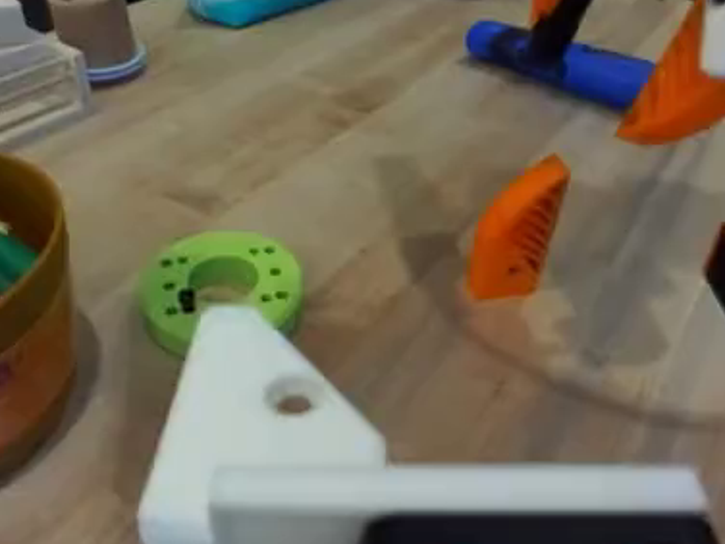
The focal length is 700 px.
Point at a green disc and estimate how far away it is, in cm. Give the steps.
Location: (220, 265)
Endpoints: (144, 302), (300, 274)
Size in pixels = √((300 − 144)² + (302 − 274)²) = 158 px
True size ≈ 8.3 cm
Distance from the camera = focal length × true size / size in pixels = 700 × 8.3 / 158 = 36.8 cm
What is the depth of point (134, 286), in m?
0.40
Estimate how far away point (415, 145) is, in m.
0.55
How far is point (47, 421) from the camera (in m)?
0.31
